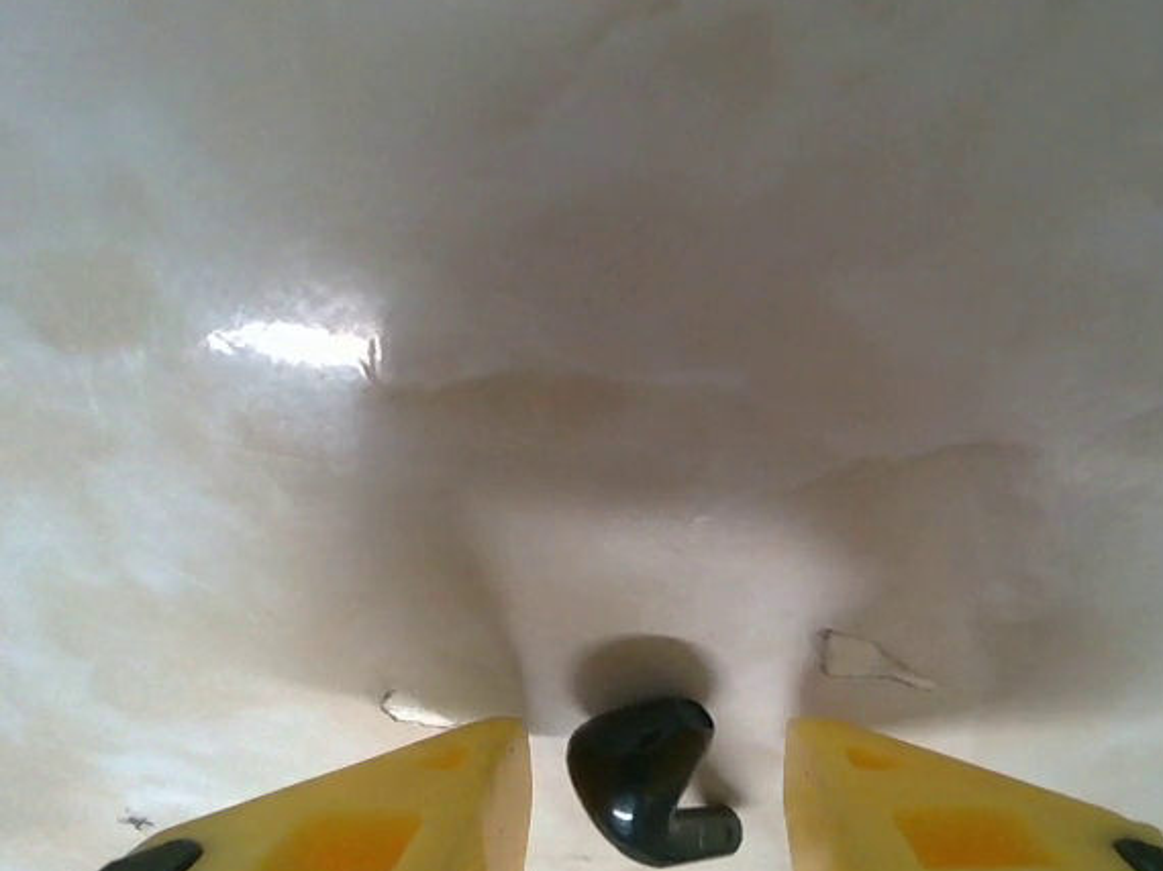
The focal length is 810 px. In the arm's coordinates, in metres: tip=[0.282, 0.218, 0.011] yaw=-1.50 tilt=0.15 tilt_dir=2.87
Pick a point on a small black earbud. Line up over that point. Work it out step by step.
Small black earbud: pixel (633, 759)
Spot straight below the gripper: (658, 756)
Error right in the image: about -0.003 m
Error up in the image: about 0.003 m
Image right, in the arm's axes = (cos(yaw), sin(yaw)) = (cos(-1.50), sin(-1.50)) = (0.071, -0.997)
Image up, in the arm's axes = (-sin(yaw), cos(yaw)) = (0.997, 0.071)
Move = error right * image right + error up * image up = -0.003 * (0.071, -0.997) + 0.003 * (0.997, 0.071) = (0.003, 0.003) m
Target = tip + move = (0.282, 0.218) + (0.003, 0.003) = (0.285, 0.221) m
Length of the move = sqrt(0.003^2 + 0.003^2) = 0.004 m
Lined up already (within 0.02 m)? 0.004 < 0.02, so yes
